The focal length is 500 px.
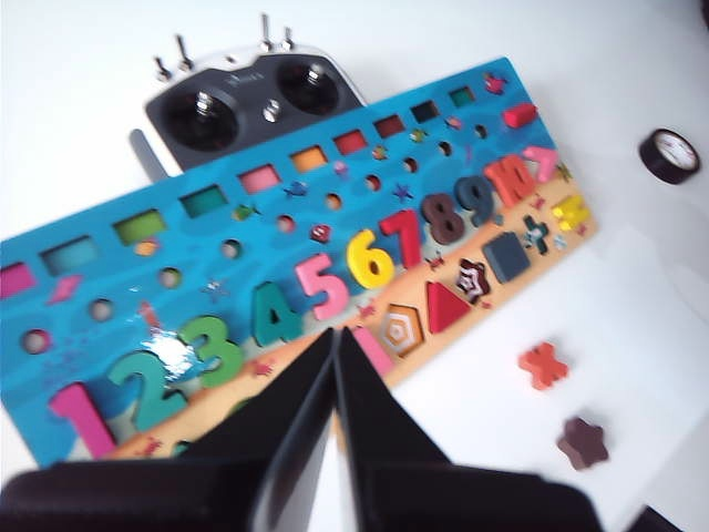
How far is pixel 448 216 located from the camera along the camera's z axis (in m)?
0.371

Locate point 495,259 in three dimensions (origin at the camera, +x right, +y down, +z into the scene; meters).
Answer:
(0.101, -0.006, 0.385)

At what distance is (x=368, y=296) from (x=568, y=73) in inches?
15.81

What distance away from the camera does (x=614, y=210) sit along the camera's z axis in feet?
1.592

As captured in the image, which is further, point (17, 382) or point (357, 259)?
point (357, 259)

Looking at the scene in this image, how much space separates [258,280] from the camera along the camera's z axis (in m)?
0.306

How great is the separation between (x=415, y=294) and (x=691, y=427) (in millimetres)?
255

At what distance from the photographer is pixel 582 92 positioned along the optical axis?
21.97 inches

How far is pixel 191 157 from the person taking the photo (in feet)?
1.054

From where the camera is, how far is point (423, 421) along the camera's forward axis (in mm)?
331

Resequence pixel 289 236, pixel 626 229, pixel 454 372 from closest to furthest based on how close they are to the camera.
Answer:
pixel 289 236 → pixel 454 372 → pixel 626 229

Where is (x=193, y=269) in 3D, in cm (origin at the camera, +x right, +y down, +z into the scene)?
(-9.9, 0.2, 29.2)

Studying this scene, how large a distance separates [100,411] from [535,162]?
376mm

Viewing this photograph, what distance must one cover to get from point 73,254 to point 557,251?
0.358 m

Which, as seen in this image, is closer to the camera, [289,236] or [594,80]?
[289,236]

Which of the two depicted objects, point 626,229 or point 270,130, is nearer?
point 270,130

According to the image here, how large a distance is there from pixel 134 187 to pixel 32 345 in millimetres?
134

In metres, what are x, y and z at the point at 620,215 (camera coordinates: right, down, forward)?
(0.246, -0.049, 0.484)

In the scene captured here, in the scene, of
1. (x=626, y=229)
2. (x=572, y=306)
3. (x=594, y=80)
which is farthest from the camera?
(x=594, y=80)

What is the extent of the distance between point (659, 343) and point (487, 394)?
0.179 meters

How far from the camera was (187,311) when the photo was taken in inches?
11.23

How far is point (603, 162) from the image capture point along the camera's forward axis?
20.15 inches

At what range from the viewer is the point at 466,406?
34.5 centimetres
